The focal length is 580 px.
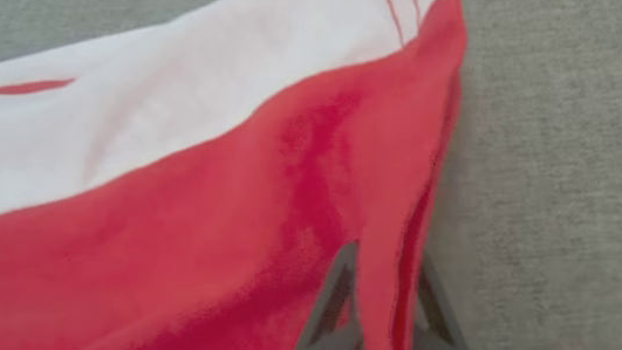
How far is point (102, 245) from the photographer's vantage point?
132 millimetres

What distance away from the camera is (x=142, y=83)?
6.34 inches

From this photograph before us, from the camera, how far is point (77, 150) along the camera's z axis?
6.12 inches

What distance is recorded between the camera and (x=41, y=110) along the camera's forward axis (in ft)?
0.553

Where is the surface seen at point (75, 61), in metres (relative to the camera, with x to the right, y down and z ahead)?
(-0.067, -0.032, 0.181)

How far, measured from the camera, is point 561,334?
0.100 meters

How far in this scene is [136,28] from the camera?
184mm

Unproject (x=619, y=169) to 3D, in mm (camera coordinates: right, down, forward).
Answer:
(65, -2, 114)

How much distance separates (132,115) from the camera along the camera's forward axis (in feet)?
0.516

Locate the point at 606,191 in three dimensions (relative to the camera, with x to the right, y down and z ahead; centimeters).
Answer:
(6.1, 0.3, 11.2)

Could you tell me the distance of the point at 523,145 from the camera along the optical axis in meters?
0.124

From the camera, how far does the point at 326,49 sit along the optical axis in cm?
15.0
